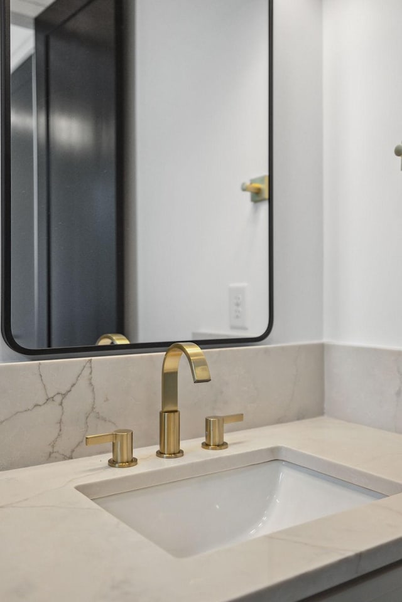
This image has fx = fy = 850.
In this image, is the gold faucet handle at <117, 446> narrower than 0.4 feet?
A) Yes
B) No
A
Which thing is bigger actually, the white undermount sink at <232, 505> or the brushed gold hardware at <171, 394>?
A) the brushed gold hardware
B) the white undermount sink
B
